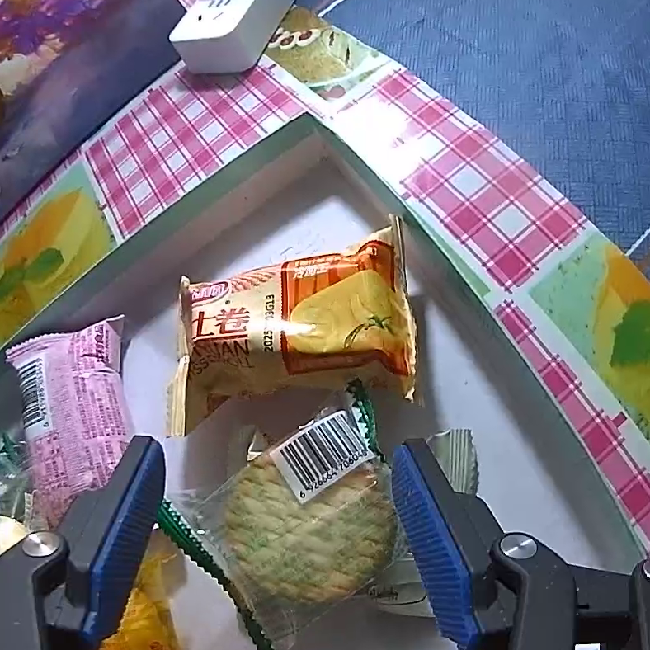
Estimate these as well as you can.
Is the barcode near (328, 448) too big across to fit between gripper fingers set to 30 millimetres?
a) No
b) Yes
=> a) No
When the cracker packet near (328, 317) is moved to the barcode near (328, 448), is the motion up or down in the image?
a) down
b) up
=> a) down
